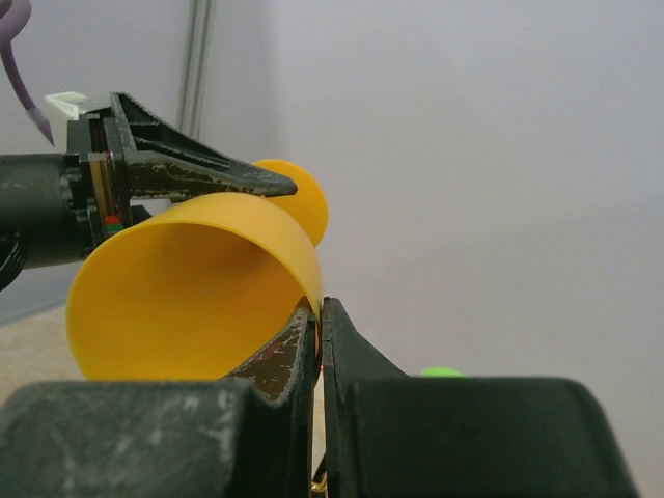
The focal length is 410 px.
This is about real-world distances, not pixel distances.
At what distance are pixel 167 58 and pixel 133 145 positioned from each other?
0.631 metres

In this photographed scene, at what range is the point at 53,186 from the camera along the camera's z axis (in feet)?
0.597

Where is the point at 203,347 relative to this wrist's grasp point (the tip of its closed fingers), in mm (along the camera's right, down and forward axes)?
(-51, 21, 26)

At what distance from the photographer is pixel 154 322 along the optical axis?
0.163 metres

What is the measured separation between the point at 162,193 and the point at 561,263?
0.508 meters

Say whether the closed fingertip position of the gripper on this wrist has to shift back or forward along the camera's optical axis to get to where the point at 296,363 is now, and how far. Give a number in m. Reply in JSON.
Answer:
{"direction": "back", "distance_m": 0.061}

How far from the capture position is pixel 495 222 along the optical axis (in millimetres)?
555

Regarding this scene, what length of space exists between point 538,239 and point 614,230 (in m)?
0.083

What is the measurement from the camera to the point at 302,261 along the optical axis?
0.472 ft

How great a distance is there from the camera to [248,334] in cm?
18.6

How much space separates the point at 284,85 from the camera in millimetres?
672

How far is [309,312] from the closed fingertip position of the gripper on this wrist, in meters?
0.022

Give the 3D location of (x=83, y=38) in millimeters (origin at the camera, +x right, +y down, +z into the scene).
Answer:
(-360, -309, 582)

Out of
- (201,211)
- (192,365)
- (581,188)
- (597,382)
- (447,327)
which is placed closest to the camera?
(201,211)

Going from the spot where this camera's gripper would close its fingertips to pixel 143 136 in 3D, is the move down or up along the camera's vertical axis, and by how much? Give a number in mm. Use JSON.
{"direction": "up", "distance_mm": 82}

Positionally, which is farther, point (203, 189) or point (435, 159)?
point (435, 159)

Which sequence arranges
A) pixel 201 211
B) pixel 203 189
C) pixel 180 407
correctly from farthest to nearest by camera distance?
pixel 203 189 → pixel 201 211 → pixel 180 407

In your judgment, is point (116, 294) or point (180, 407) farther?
point (116, 294)

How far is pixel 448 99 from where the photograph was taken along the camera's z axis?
21.29 inches

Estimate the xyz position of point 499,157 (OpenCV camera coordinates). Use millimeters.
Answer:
(219, -124, 529)

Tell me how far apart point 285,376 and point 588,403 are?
0.187ft

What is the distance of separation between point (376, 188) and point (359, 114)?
0.374 feet

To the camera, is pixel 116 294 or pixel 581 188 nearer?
pixel 116 294

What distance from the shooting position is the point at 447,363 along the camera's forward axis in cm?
64.9

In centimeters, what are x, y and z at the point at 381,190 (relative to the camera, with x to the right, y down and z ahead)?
(7.7, -9.6, 63.2)

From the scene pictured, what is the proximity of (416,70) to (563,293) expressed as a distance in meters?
0.357

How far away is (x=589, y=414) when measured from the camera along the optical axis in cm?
3.3
